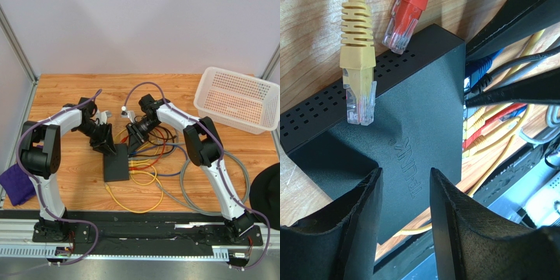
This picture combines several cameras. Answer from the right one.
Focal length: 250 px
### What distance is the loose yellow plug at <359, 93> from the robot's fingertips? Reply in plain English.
Measured from the fingertips, the loose yellow plug at <359, 93> is 6.6 cm away.

